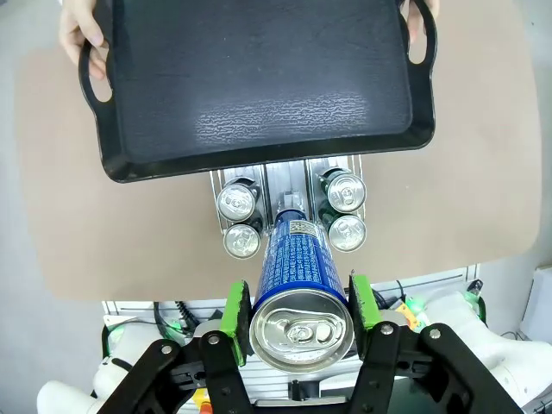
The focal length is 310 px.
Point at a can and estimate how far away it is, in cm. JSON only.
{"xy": [343, 189], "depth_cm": 39.6}
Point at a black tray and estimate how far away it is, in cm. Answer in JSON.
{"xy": [222, 84], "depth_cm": 32.6}
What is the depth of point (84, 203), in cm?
55.8
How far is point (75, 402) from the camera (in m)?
0.418
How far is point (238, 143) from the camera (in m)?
0.343
